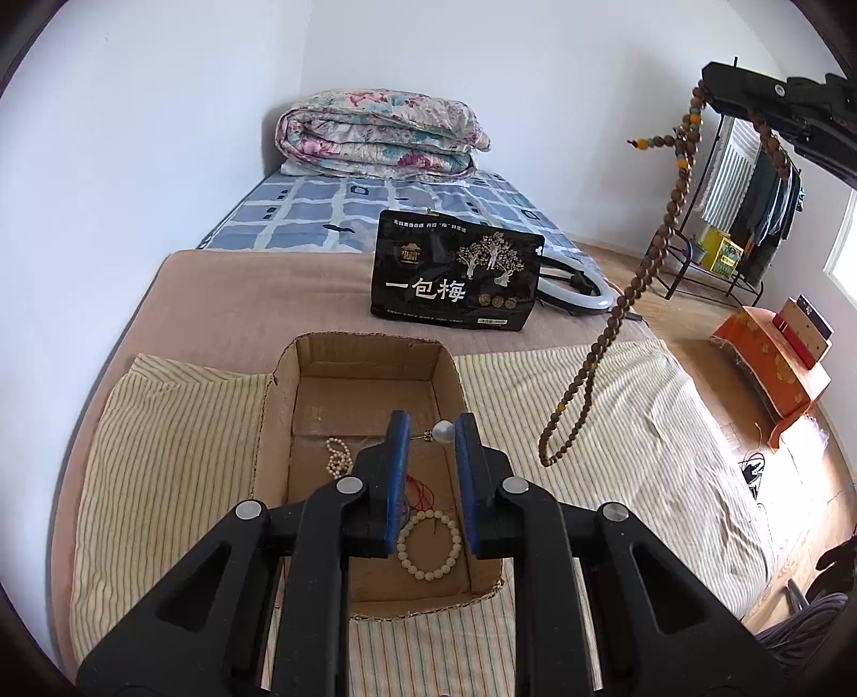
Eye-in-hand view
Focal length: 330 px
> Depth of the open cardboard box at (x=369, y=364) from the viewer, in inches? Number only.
14.1
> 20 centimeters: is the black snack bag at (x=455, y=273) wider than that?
no
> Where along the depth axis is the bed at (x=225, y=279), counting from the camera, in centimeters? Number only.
45.8
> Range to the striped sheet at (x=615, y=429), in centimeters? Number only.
38.0
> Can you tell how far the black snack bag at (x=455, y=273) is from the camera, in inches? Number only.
17.7
